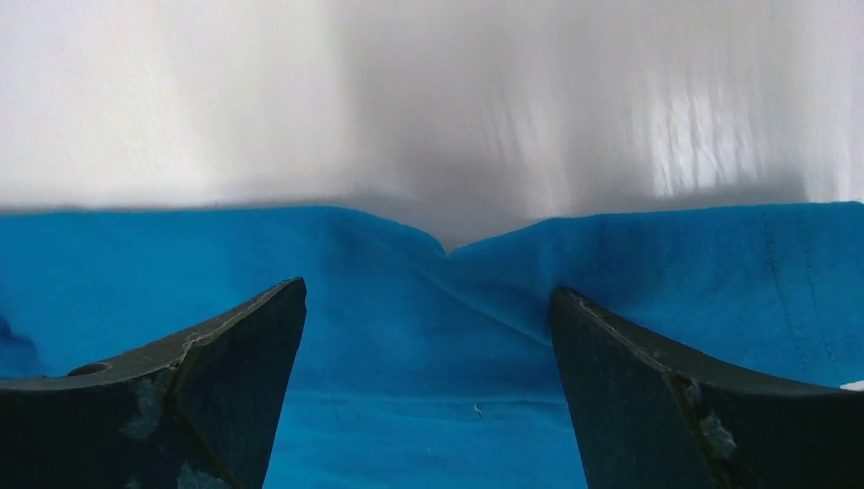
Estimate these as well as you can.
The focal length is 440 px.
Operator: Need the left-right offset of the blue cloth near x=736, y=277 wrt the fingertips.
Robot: Right by 3.7 in.
